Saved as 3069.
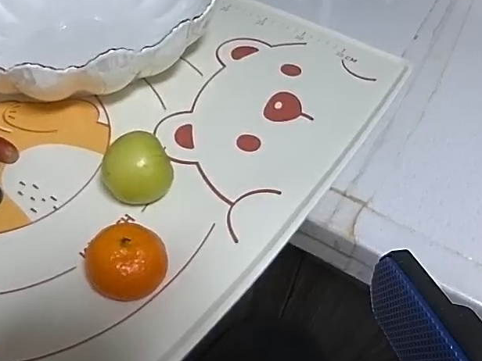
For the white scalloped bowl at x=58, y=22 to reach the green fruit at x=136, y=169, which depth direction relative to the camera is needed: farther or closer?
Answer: closer
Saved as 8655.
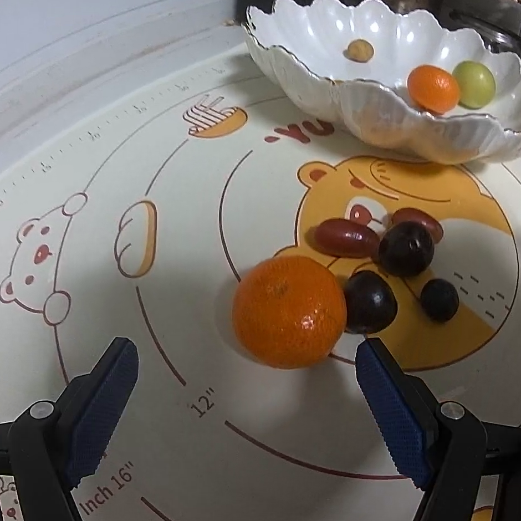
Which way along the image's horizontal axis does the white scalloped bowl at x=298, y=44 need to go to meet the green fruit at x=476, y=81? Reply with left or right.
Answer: right
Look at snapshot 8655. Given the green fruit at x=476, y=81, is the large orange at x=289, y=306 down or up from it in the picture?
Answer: down
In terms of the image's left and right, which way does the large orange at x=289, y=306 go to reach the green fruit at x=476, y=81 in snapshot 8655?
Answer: right
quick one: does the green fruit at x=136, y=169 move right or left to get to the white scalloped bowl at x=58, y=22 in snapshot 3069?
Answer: left
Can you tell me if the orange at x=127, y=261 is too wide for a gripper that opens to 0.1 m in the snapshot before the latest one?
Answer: no
